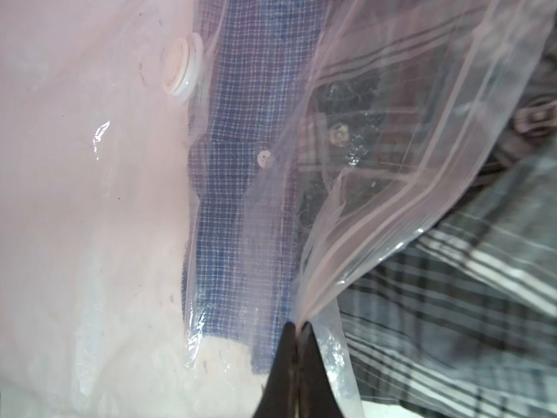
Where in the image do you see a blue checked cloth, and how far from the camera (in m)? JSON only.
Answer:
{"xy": [241, 145], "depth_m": 0.205}

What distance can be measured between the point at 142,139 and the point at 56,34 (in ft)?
0.496

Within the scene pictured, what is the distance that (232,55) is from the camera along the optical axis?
0.204 meters

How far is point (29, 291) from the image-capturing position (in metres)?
0.257

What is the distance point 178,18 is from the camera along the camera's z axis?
0.716ft

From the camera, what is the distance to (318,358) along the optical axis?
74 mm

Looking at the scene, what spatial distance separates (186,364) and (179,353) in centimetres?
1.1

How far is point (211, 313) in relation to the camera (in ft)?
0.697

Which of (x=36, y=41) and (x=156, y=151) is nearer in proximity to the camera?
(x=156, y=151)

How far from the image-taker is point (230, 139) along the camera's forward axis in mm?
207

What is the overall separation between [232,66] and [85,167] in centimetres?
17.4

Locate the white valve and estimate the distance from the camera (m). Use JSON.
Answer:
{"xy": [180, 70], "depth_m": 0.218}

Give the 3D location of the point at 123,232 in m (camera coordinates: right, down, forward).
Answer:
(-0.148, 0.021, 0.233)

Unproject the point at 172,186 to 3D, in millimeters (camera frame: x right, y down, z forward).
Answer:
(-97, -19, 221)

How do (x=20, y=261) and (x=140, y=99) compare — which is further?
(x=20, y=261)

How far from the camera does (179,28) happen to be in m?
0.218

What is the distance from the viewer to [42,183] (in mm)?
255

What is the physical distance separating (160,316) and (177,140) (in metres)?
0.152
